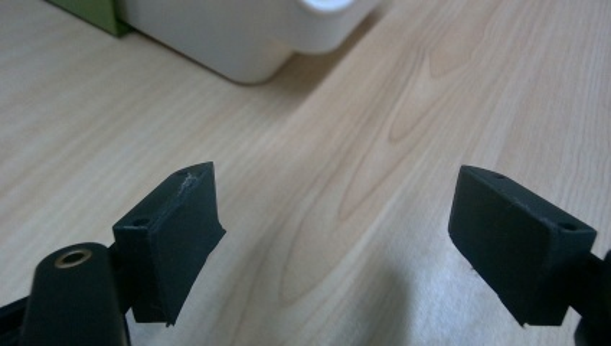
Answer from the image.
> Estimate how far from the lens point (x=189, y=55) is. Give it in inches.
6.7 in
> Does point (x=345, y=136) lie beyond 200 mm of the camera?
no
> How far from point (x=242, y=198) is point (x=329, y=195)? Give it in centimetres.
3.6 cm
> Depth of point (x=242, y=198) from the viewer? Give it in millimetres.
130 mm
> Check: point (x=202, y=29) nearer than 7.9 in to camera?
yes
